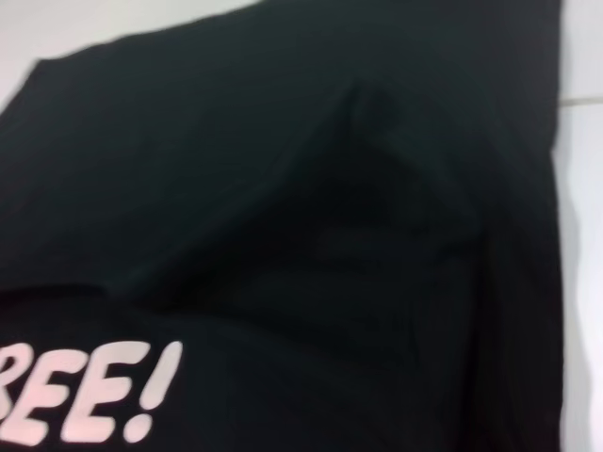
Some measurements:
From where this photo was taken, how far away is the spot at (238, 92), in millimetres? approximately 442 mm
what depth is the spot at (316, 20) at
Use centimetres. approximately 46.7 cm
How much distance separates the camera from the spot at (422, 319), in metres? approximately 0.251 m
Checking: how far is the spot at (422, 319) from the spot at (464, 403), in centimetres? approximately 4.2 cm
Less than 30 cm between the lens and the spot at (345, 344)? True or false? true
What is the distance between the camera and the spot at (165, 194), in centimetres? approximately 39.0 cm
